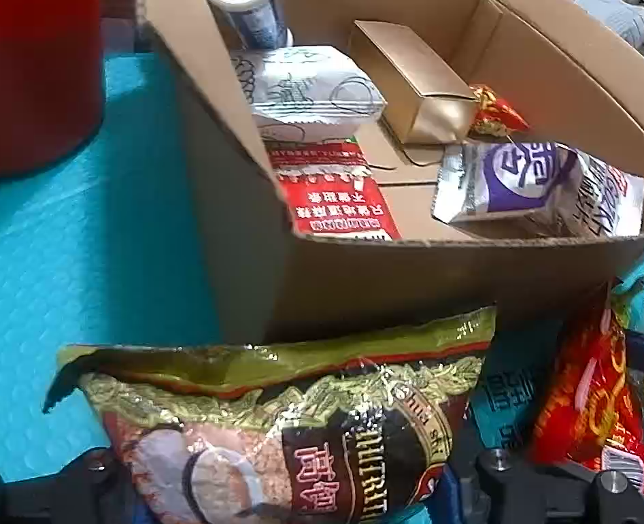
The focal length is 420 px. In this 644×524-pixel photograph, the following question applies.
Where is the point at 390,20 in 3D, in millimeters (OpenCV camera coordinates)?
(54, -181, 274)

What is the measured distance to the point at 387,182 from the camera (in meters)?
0.214

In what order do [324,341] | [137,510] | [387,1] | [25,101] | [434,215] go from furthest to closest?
[387,1]
[434,215]
[25,101]
[324,341]
[137,510]

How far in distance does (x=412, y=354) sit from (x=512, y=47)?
282 millimetres

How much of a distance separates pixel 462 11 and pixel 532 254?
0.287m

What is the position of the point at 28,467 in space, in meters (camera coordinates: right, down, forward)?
(-0.092, 0.065, 0.096)

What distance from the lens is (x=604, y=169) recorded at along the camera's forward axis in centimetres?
18.2

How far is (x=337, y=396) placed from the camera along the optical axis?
76 millimetres

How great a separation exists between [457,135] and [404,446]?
211mm

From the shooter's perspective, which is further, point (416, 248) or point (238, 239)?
point (238, 239)

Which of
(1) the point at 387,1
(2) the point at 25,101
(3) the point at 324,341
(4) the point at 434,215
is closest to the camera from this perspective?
(3) the point at 324,341

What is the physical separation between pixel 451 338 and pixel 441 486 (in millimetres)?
33

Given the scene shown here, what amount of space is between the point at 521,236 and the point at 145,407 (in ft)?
0.680

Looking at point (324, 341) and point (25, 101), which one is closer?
point (324, 341)

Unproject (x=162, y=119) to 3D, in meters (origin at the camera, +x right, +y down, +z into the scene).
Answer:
(-0.089, -0.081, 0.212)

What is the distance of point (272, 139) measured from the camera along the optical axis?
17.3 cm

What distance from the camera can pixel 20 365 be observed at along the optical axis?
0.377ft

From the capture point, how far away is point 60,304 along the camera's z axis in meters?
0.134

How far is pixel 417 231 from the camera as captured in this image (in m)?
0.199

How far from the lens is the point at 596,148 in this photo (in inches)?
8.54

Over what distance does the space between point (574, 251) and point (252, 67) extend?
0.444 feet

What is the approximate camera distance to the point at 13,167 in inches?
6.21

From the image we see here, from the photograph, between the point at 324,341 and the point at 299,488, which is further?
the point at 324,341
